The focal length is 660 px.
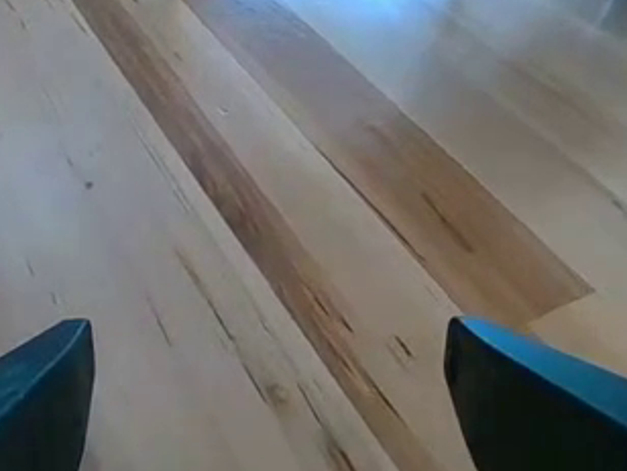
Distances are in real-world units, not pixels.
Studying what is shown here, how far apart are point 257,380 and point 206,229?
4.9 centimetres

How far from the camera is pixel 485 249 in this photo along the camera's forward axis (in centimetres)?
20.1

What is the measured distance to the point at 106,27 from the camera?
0.243 m

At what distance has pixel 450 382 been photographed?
0.110m

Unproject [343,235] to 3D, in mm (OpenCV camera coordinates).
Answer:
(8, 0, 192)

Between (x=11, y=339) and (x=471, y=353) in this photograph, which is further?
(x=11, y=339)

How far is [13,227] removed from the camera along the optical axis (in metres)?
0.164

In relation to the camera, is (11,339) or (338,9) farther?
(338,9)

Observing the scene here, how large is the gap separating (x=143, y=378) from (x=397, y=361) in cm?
6.1

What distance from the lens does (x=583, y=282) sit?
0.662ft

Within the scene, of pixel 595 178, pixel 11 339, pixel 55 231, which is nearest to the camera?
pixel 11 339

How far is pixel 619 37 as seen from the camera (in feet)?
1.091

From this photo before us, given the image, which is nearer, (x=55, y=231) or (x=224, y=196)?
(x=55, y=231)

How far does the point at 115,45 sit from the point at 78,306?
0.122m

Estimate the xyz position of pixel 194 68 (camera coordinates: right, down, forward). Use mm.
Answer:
(-44, -61, 236)

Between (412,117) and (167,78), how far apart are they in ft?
0.290

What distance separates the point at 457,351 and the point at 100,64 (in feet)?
0.561

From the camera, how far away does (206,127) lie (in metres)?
0.212

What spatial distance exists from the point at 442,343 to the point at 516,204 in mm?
69

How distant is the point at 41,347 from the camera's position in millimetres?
87

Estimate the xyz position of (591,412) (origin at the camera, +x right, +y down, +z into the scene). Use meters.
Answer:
(0.030, 0.019, 0.077)

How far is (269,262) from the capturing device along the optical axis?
17.7 centimetres

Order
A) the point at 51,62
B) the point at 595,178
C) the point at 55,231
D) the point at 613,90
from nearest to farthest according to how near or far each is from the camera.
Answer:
the point at 55,231, the point at 51,62, the point at 595,178, the point at 613,90
